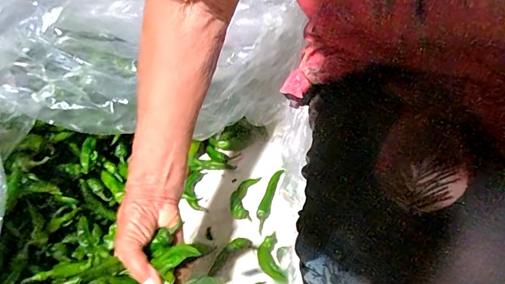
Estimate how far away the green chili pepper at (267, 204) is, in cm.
65.8
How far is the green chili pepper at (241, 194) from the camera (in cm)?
67.0
